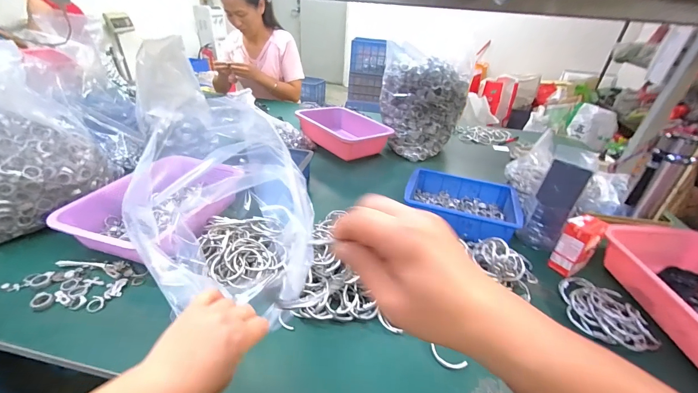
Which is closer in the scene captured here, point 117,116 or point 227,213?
point 227,213

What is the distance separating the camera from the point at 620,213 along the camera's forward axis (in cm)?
68.8

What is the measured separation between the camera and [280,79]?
1.413m

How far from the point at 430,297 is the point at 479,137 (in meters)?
1.087

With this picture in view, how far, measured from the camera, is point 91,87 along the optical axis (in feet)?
2.668

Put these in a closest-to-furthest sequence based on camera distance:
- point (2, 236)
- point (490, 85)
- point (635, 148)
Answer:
point (2, 236), point (635, 148), point (490, 85)

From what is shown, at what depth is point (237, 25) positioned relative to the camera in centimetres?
128.2

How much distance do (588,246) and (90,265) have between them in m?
0.896

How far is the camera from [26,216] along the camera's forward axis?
1.796 ft

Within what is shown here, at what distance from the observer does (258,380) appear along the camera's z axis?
418mm

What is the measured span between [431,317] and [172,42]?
0.894m

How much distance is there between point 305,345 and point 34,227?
1.876 feet

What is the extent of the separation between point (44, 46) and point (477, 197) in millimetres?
1697

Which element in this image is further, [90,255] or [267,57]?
[267,57]

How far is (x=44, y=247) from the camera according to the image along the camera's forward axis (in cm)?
55.9

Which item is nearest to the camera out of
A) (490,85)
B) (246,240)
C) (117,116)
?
(246,240)

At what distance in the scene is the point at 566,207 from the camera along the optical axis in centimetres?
59.6

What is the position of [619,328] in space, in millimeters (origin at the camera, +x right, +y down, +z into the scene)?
(421, 205, 463)

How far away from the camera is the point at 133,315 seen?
1.488ft

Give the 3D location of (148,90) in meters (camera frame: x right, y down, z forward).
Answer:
(-0.487, -0.257, 0.723)

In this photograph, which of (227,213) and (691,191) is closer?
(227,213)

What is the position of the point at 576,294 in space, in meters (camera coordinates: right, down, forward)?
(0.394, 0.171, 0.517)

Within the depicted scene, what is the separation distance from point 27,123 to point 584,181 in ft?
3.573
